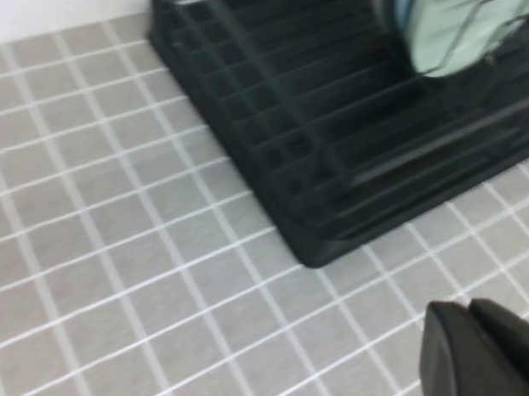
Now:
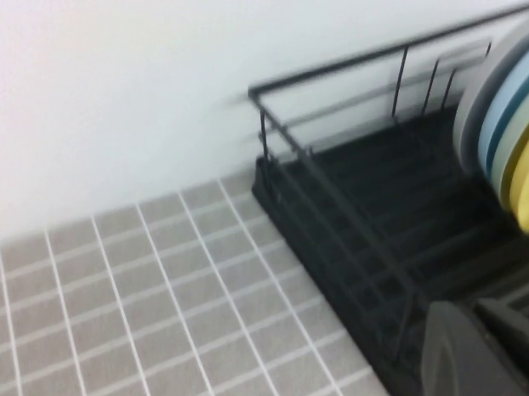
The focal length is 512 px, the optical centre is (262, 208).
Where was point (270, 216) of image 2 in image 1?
[170, 69]
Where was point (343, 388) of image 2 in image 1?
[244, 244]
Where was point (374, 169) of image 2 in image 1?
[286, 20]
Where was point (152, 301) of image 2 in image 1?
[26, 156]
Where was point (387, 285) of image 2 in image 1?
[294, 143]
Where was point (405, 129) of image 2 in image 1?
out of view
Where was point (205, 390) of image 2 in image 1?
[91, 251]
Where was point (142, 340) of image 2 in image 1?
[14, 199]
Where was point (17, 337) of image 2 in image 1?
out of view
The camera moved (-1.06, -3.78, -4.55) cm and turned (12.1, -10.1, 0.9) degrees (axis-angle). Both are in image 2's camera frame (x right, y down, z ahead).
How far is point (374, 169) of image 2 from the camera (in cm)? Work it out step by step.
Same point in image 1: (286, 20)
Lens distortion: small
With the camera's turn undone = (286, 20) rotated by (-12.1, 10.1, -0.9) degrees = (373, 132)
Parallax in y = 132 - 169 = -37 px
Pixels from centre = 132 - 208 = -76 px
Depth = (focal length · move down - pixels from centre · move ahead) / parallax = (512 · (-3.78) - (-76) · (-4.55)) / (-37) = (-1935.36 - 345.8) / (-37) = -2281.16 / (-37) = 61.7 cm
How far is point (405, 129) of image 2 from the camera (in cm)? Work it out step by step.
Same point in image 1: out of view, so can't triangulate
Depth ≈ 67.6 cm
